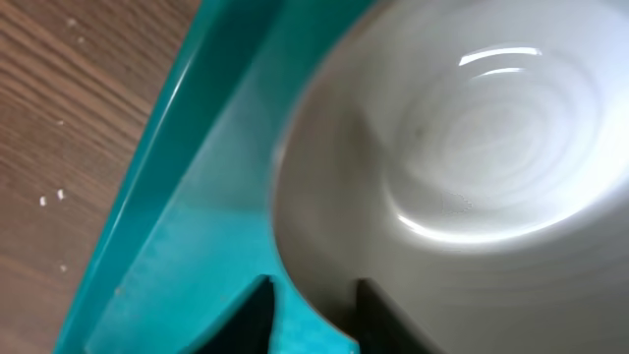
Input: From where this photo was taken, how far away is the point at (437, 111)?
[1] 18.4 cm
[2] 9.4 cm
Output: 2
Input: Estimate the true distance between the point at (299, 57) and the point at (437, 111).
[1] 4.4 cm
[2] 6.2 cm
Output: 1
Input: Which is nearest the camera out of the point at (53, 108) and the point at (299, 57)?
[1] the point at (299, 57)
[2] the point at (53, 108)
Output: 1
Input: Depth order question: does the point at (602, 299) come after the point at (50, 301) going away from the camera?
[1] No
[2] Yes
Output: 1
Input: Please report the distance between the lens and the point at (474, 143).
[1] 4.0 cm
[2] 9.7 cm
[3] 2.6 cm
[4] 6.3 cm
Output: 2
